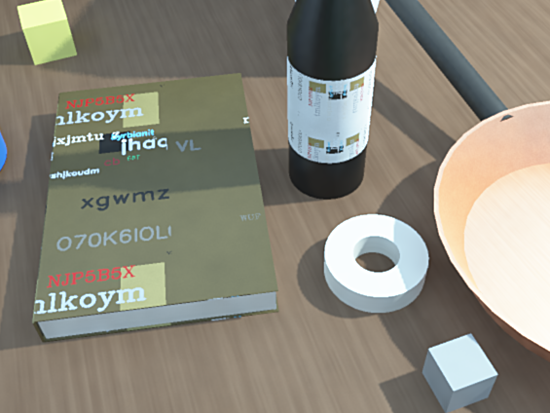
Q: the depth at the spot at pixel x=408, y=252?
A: 475 mm
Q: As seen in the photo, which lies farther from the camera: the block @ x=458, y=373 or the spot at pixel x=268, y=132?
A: the spot at pixel x=268, y=132
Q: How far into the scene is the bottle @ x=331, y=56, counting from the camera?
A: 433 mm
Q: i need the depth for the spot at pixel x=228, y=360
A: 445 mm
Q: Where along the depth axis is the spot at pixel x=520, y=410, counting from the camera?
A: 419 mm
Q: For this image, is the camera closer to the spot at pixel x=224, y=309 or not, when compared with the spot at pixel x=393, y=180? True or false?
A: true
